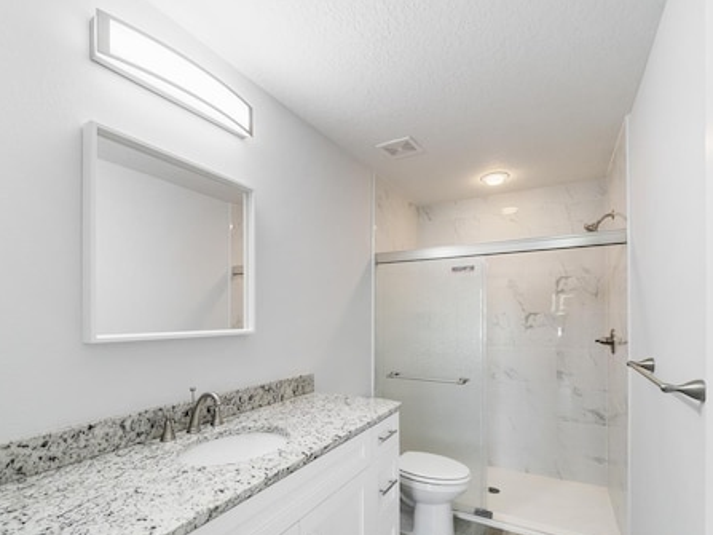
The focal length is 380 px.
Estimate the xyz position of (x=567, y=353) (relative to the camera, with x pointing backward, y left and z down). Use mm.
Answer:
(-2914, -1603, 665)

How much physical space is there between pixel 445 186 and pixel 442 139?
81 centimetres

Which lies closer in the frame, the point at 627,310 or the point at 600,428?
the point at 627,310

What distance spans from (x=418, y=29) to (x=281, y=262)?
44.6 inches

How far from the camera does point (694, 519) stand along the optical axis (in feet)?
3.34

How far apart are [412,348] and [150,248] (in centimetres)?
185

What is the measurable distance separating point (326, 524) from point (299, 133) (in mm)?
1805

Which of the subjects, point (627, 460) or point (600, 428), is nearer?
point (627, 460)

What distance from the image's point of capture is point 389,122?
211 centimetres

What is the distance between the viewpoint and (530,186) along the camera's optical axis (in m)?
3.09

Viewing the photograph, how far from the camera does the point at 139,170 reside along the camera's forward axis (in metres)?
1.30

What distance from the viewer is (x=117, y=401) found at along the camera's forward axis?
1175mm

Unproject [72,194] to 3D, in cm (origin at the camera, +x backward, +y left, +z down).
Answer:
(-111, 83, -21)

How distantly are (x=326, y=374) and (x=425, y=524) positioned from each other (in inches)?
40.5

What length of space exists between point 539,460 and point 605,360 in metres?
0.93

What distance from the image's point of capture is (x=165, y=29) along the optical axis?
1409 mm

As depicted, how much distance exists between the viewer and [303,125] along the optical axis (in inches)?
84.0

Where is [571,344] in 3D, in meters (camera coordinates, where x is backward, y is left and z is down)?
(-2.90, -1.63, 0.59)

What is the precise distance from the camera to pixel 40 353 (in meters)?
1.01

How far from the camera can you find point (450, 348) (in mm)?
2555

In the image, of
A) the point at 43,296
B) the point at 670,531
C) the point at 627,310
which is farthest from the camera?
the point at 627,310

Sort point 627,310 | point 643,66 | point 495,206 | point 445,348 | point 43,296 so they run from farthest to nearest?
point 495,206 > point 445,348 > point 627,310 > point 643,66 > point 43,296

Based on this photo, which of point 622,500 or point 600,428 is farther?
point 600,428
